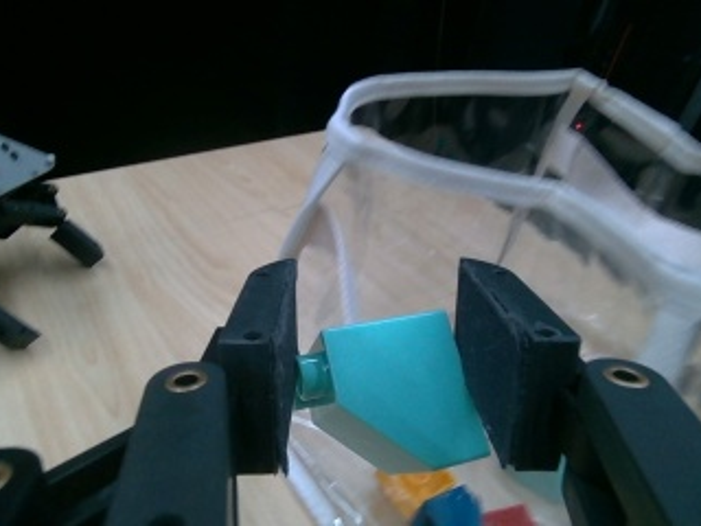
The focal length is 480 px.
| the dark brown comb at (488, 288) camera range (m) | not in view |
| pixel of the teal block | (401, 399) |
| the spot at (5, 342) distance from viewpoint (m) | 0.310 |
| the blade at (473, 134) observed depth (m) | not in the image |
